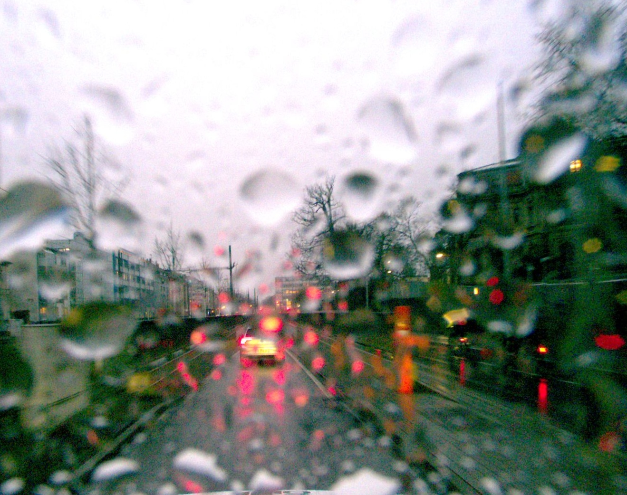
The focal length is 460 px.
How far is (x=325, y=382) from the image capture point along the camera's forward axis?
10.8 meters

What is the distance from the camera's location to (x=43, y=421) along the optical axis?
5527 mm

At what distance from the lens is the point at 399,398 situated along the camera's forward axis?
7.66 meters

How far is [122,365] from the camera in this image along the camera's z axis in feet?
39.9

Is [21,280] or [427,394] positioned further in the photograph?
[21,280]

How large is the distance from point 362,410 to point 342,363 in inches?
312

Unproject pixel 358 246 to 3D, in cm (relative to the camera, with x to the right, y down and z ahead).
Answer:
(612, 10, 6838)

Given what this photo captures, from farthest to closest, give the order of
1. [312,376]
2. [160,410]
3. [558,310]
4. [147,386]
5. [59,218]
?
[558,310] → [312,376] → [59,218] → [147,386] → [160,410]

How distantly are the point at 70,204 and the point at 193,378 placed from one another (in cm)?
491

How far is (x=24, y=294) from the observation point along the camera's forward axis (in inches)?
2717

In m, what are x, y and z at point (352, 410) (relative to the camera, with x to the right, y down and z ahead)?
(0.63, 2.67, 7.44)

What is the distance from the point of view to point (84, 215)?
34.4 feet

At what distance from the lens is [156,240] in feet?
66.3

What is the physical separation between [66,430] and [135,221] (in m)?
6.46

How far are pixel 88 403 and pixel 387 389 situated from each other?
5.44 meters

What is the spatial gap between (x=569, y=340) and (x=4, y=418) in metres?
17.5

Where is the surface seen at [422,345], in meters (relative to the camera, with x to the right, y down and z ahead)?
(2.00, 1.84, 8.75)

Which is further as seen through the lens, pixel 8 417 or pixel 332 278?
pixel 332 278

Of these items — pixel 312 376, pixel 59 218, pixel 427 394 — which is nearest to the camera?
pixel 427 394

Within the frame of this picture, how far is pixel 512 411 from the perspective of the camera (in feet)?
20.1

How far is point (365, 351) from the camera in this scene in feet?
39.0

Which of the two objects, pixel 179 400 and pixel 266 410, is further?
pixel 266 410

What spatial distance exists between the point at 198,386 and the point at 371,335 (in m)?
4.75
